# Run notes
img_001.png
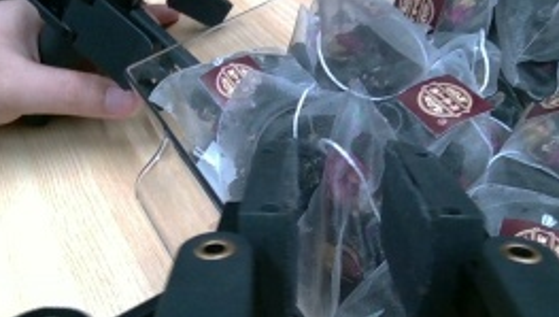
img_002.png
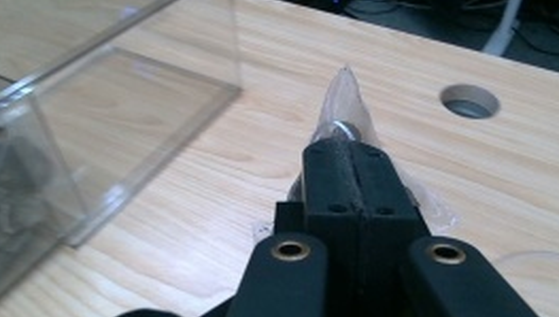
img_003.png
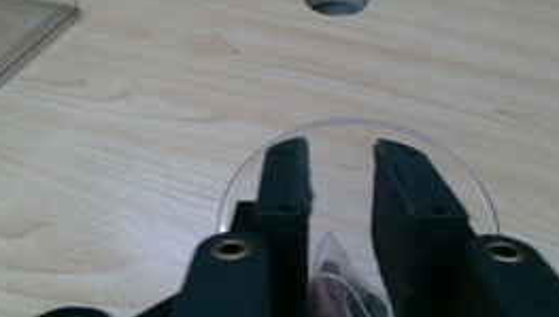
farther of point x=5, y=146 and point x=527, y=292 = point x=5, y=146
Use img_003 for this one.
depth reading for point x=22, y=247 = 223 mm
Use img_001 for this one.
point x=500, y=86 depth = 153 mm
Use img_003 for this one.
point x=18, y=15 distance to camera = 303 mm
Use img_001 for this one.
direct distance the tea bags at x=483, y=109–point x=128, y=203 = 182 mm
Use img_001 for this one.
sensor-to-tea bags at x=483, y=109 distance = 126 mm
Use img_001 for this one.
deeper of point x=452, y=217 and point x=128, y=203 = point x=128, y=203
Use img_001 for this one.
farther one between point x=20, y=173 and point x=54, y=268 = point x=20, y=173
